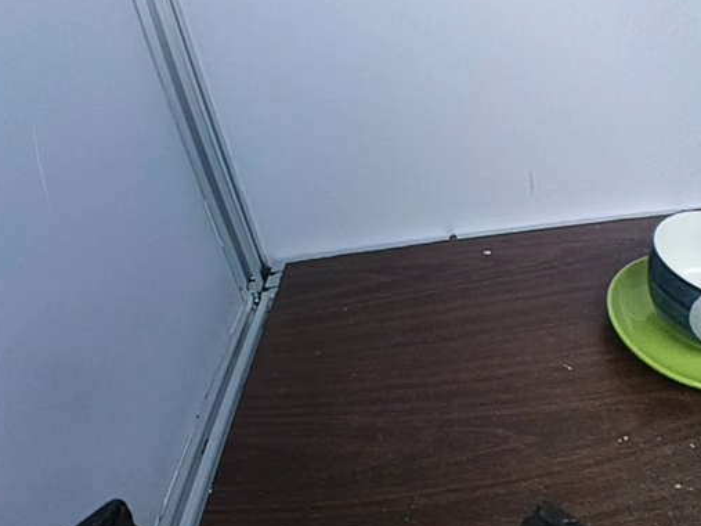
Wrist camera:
**Say which is nearer to the lens: point [103, 481] or point [394, 237].**
point [103, 481]

**Tell me how far into the scene point [6, 193] sits, measured from the camera. (Unit: mm)**
196 mm

**What's the depth to point [123, 370], in mm?**
270 mm

**which is deeper point [32, 200] or point [317, 17]**
point [317, 17]

**How far are point [6, 193] and point [317, 17] from each other, in mm?**
302 mm

**Say the depth of point [400, 474]. (Unit: mm)**
245 mm

**What's the length of the vector from point [400, 474] to point [103, 481], in mm?**
174 mm

